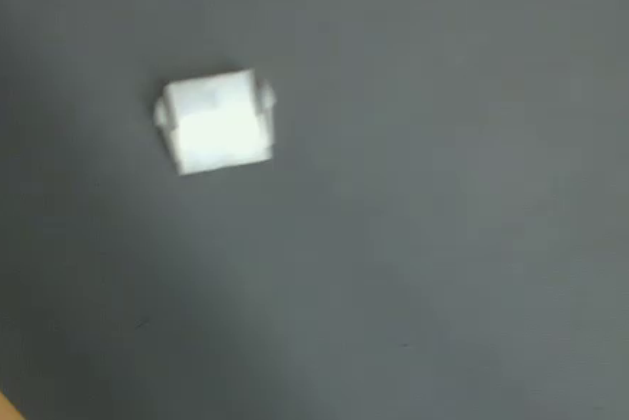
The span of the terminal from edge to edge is three centimetres.
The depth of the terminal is twenty-five centimetres.
